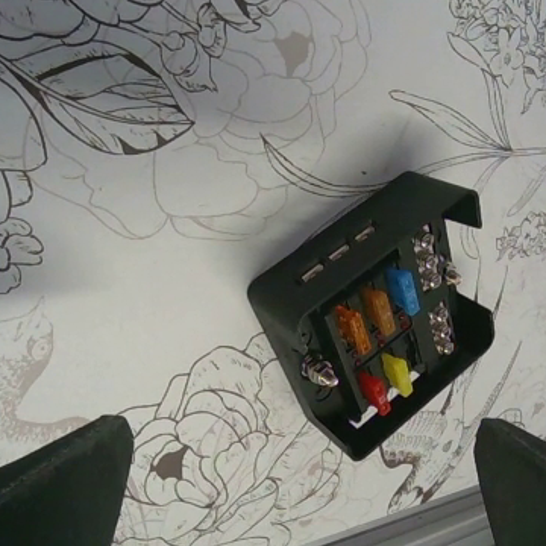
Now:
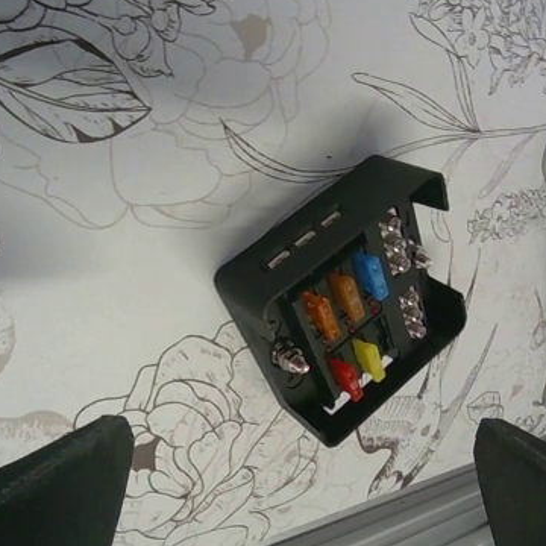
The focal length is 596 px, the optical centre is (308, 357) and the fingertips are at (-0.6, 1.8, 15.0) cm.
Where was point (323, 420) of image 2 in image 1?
[349, 434]
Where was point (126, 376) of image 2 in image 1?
[158, 385]
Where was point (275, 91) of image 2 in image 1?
[314, 107]
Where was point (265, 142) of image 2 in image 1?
[302, 157]
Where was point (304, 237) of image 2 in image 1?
[338, 251]
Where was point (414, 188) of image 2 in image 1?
[448, 205]
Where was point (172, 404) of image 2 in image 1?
[201, 413]
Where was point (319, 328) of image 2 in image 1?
[350, 342]
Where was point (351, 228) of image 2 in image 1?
[384, 243]
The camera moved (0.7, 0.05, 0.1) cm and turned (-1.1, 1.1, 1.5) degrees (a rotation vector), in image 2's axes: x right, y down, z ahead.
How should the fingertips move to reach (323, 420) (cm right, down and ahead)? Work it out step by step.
Match in image 1: (349, 434)
Lens distortion: small
With the camera's turn undone = (349, 434) rotated by (1.1, -1.1, -1.5) degrees = (339, 421)
Disparity in x = 339 - 323 = 16 px
Pixels from centre = 339 - 308 = 31 px
Depth = (focal length * move right - pixels from centre * move ahead) / disparity = (596 * 0.7 - 31 * 0.1) / 16 = (417.2 - 3.1) / 16 = 414.1 / 16 = 25.9 cm
Right of the camera = (x - centre x) * depth / focal length = (323 - 308) * 25.9 / 596 = 0.7 cm
Down from the camera = (y - centre y) * depth / focal length = (420 - 357) * 25.9 / 596 = 2.7 cm
From the fingertips = (right, down, depth) - fingertips = (0.7, 2.7, 25.9) - (-0.6, 1.8, 15.0) = (1.3, 0.9, 10.9) cm
Between the fingers? no
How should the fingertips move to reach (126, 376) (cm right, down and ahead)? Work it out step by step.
Match in image 1: (158, 385)
Lens distortion: small
With the camera's turn undone = (158, 385) rotated by (1.1, -1.1, -1.5) degrees = (147, 378)
Disparity in x = 147 - 126 = 21 px
Pixels from centre = 147 - 308 = -161 px
Depth = (focal length * move right - pixels from centre * move ahead) / disparity = (596 * 0.7 - (-161) * 0.1) / 21 = (417.2 - (-16.1)) / 21 = 433.3 / 21 = 20.6 cm
Right of the camera = (x - centre x) * depth / focal length = (126 - 308) * 20.6 / 596 = -6.3 cm
Down from the camera = (y - centre y) * depth / focal length = (376 - 357) * 20.6 / 596 = 0.7 cm
From the fingertips = (right, down, depth) - fingertips = (-6.3, 0.7, 20.6) - (-0.6, 1.8, 15.0) = (-5.7, -1.1, 5.6) cm
Between the fingers? no
